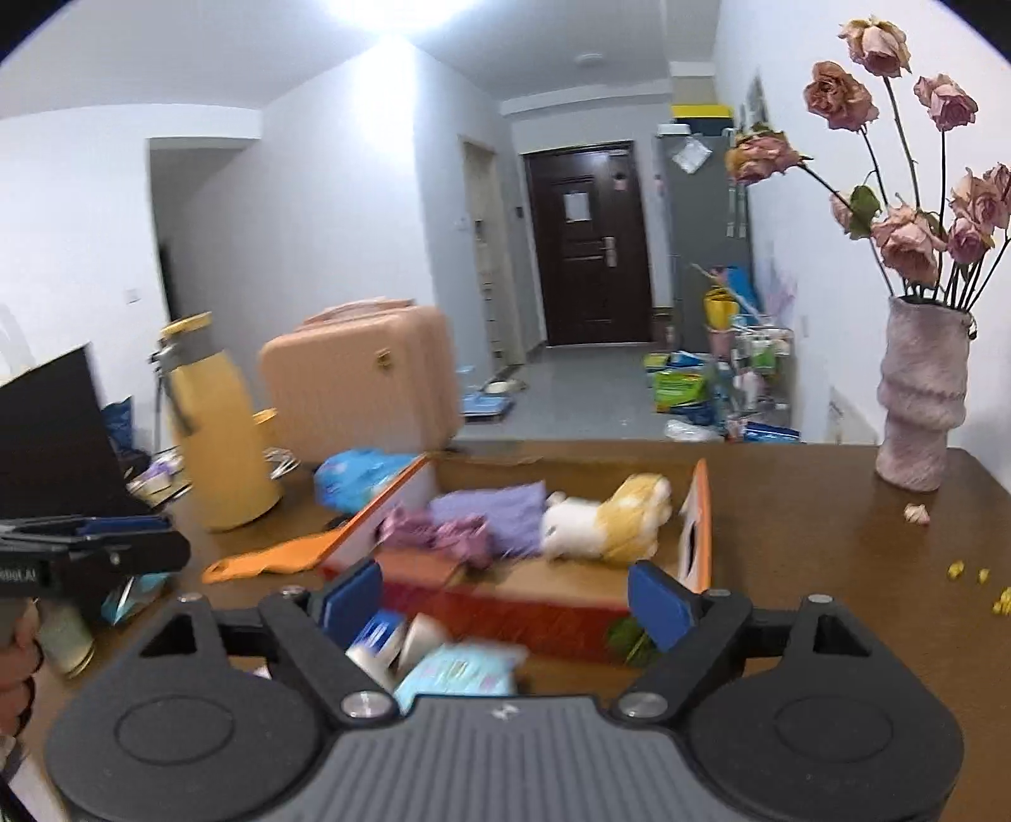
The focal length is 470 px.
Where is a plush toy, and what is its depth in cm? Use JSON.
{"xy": [619, 529], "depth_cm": 41.9}
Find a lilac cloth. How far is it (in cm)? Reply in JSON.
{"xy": [514, 512], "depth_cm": 50.5}
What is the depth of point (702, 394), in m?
2.66
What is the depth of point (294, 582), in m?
0.48
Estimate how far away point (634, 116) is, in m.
3.64
